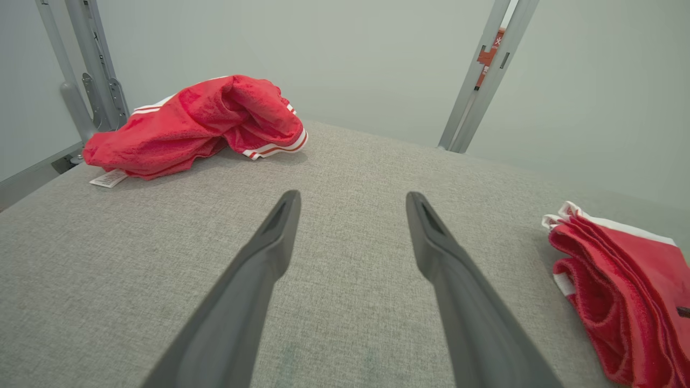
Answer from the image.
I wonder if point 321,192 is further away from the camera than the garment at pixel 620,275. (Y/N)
Y

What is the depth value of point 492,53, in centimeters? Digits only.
58.9

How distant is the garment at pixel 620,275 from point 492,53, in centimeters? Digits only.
57.0

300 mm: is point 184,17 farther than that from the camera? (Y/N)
Y

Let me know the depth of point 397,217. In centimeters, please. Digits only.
25.6

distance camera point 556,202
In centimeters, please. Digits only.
33.2

